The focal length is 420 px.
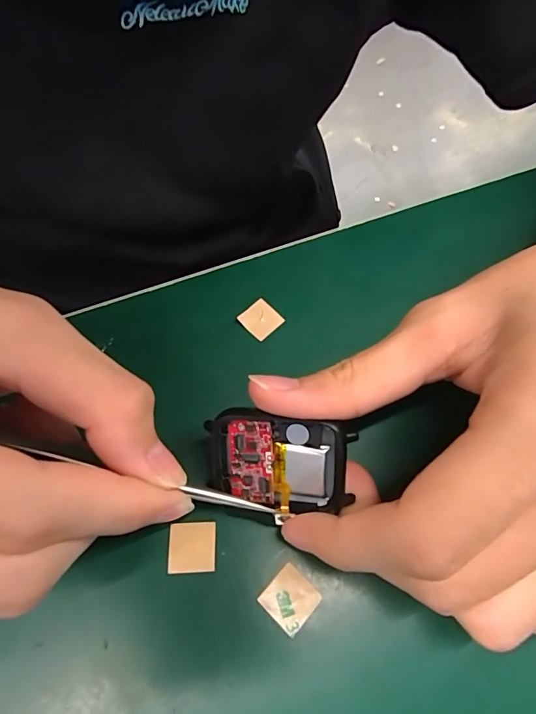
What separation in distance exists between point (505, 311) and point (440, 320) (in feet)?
0.058

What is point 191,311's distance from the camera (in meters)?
0.189

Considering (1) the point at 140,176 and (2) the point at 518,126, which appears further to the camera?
(2) the point at 518,126

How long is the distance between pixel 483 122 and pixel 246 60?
5.342ft

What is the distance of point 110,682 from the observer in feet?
0.637

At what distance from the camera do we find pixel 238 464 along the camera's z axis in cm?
14.1

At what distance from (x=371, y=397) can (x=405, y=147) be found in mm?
1512

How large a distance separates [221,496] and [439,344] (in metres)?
0.083

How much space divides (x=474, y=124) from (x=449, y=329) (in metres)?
1.723

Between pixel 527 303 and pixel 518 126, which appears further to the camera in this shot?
pixel 518 126

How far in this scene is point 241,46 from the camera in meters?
0.242

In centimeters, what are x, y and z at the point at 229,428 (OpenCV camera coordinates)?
(-1.3, 2.4, 14.0)

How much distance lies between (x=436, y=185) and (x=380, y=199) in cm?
19.9

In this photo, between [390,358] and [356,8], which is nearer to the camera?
[390,358]

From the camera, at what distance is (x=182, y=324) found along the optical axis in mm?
187

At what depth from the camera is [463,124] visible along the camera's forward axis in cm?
148.0

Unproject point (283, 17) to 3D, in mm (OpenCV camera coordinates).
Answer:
(8, -182, 227)

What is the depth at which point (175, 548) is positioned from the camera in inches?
5.57

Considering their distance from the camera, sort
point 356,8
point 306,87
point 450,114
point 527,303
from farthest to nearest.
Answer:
point 450,114
point 306,87
point 356,8
point 527,303

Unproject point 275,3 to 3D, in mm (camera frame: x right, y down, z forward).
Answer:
(4, -185, 221)

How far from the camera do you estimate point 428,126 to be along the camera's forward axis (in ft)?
4.835

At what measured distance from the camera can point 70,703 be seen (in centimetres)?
18.2

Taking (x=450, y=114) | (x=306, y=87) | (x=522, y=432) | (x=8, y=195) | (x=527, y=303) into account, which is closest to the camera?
(x=522, y=432)
